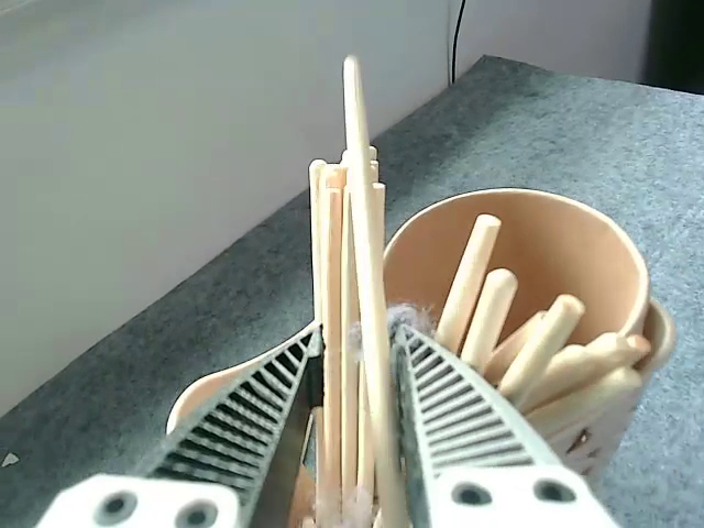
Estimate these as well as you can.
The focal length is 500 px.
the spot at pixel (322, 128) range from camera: 19.5 inches
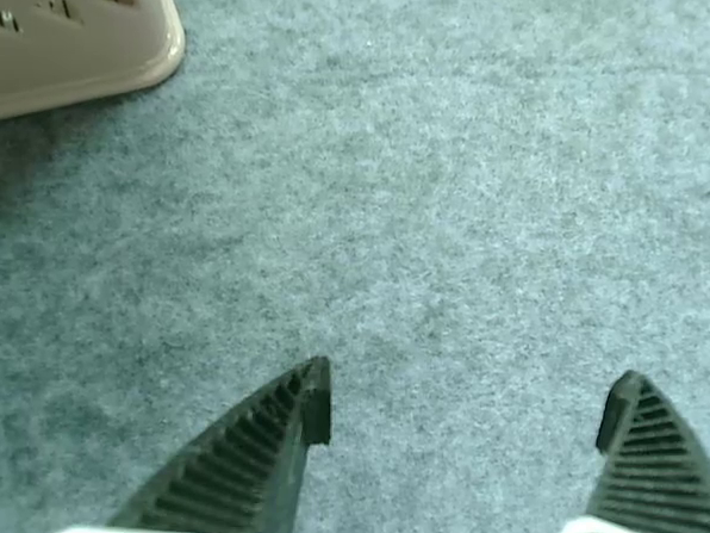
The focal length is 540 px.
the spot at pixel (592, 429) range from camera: 6.5 inches
